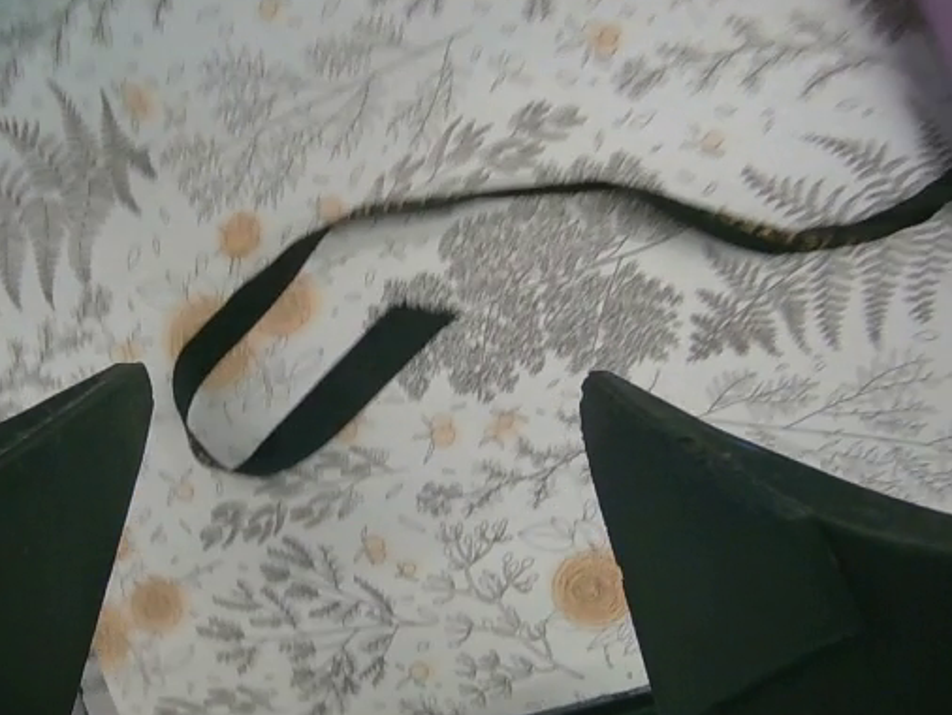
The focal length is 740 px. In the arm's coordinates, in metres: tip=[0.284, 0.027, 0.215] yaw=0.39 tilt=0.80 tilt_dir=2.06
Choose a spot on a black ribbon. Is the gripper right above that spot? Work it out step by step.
Black ribbon: at (394, 339)
Going straight down, the gripper lands at: (409, 298)
Gap right in the picture ≈ -0.007 m
Gap up in the picture ≈ -0.019 m
Picture right, in the arm's axes = (cos(yaw), sin(yaw)) = (cos(0.39), sin(0.39)) = (0.925, 0.380)
Picture up, in the arm's axes = (-sin(yaw), cos(yaw)) = (-0.380, 0.925)
Move = gap right · picture right + gap up · picture up = -0.007 · (0.925, 0.380) + (-0.019) · (-0.380, 0.925) = (0.001, -0.020) m
Target = tip + move = (0.284, 0.027) + (0.001, -0.020) = (0.285, 0.007) m
Distance to move = √(0.001² + (-0.020)²) = 0.02002 m
Lined up (within 0.02 m)? 0.02002 ≥ 0.02, so no
